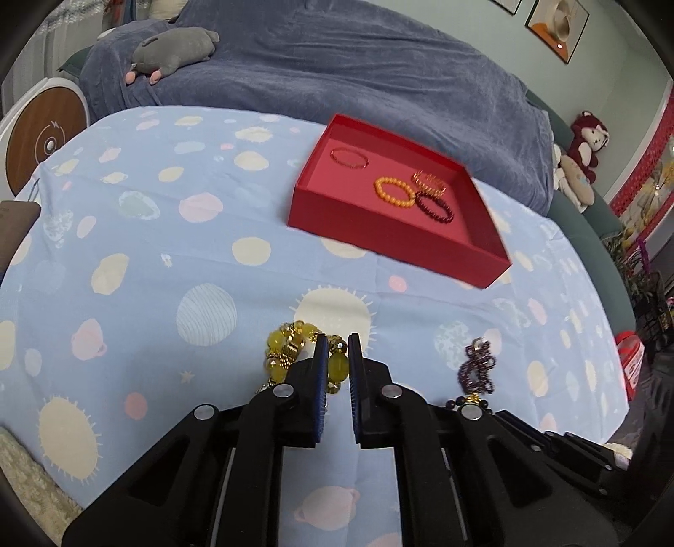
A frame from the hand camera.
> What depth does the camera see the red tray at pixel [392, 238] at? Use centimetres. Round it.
24 centimeters
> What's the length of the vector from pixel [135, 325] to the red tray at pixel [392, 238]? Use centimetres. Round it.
23 centimeters
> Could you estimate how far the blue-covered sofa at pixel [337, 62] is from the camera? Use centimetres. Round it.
88 centimeters
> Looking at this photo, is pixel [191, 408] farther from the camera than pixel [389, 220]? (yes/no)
no
